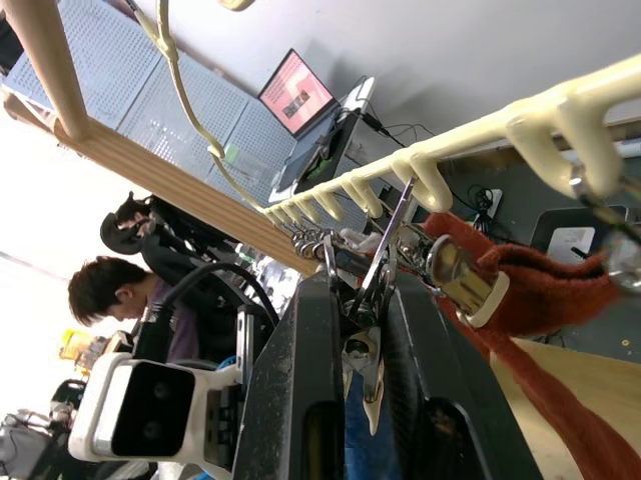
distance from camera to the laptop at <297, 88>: 130.0 centimetres
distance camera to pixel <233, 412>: 19.7 centimetres
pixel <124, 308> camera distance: 110.6 centimetres
